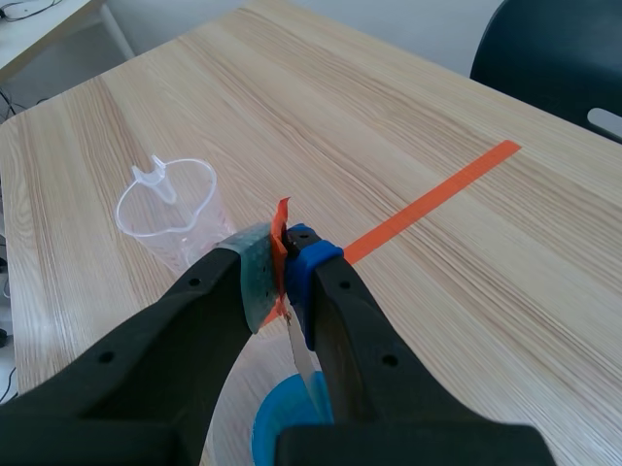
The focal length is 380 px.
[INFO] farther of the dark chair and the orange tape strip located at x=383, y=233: the dark chair
